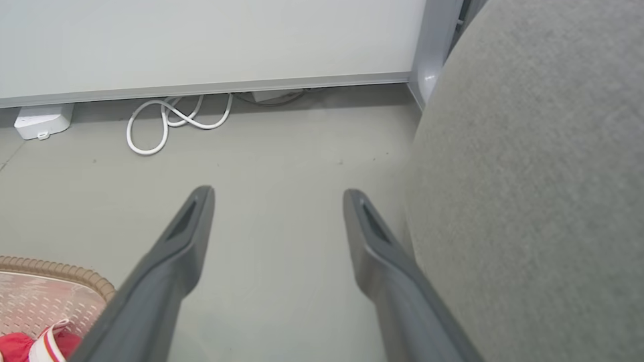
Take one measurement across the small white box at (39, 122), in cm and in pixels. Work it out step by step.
Actual size: about 10.5 cm
Edge pixels: (14, 124), (71, 120)
Apparent size = sqrt((71 - 14)^2 + (124 - 120)^2) = 57 px
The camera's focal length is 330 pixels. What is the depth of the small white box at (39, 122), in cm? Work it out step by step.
Depth = focal length * actual size / apparent size = 330 * 10.5 / 57 = 60.8 cm
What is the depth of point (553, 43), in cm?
13.9
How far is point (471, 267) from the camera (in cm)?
17.8
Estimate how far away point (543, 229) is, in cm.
12.7
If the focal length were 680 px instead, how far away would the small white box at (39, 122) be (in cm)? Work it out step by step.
Depth = focal length * actual size / apparent size = 680 * 10.5 / 57 = 125.3 cm
